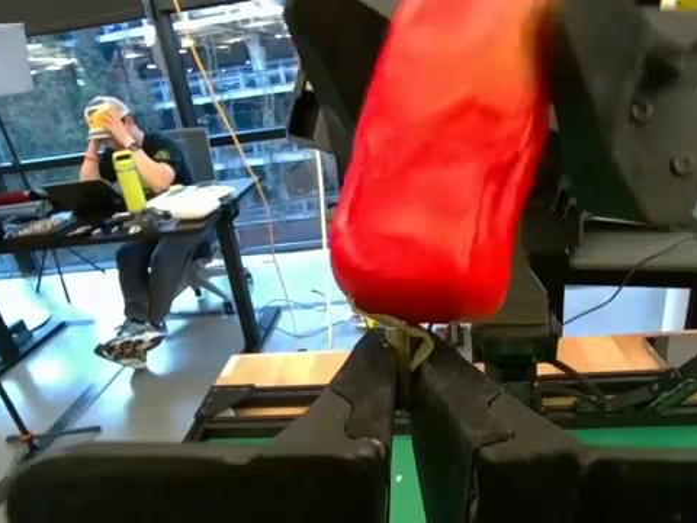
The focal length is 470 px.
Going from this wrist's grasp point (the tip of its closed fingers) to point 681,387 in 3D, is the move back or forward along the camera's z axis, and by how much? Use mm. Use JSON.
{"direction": "forward", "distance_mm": 351}

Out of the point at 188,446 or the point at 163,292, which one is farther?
the point at 163,292

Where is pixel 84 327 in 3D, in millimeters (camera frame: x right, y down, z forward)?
(-1361, 342, 2447)

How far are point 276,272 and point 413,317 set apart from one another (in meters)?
2.75

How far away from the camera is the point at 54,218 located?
178.0cm

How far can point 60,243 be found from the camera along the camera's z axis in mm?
1604

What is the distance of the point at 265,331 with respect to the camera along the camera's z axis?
88.71 inches

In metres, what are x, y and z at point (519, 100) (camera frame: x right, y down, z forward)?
(0.032, -0.030, 0.086)

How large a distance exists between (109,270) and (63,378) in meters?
1.12

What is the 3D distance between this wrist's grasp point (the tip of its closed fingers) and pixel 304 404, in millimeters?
483

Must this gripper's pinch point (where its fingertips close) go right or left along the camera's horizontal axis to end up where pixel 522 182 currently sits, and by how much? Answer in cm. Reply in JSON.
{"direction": "right", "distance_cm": 2.0}

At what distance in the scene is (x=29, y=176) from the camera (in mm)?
2817

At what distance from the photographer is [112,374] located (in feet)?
6.76

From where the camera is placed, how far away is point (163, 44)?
2512 millimetres

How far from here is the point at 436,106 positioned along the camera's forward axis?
0.284 ft

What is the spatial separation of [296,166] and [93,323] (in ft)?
4.64

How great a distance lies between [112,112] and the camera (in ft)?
5.44

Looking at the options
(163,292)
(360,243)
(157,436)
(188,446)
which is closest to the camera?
(188,446)

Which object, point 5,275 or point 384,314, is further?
point 5,275

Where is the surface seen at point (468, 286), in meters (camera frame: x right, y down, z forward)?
(0.021, 0.004, 0.082)

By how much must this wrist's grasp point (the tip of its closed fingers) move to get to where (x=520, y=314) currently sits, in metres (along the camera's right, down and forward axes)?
(0.153, 0.031, 0.339)

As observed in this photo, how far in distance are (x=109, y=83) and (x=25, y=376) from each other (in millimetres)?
1611

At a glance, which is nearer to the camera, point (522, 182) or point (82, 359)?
point (522, 182)

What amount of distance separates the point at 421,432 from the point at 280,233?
9.731 feet

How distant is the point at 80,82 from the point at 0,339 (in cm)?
144.6

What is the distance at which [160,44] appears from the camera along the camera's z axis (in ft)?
8.27

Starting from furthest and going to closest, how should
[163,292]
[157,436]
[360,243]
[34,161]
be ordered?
[34,161] → [163,292] → [157,436] → [360,243]
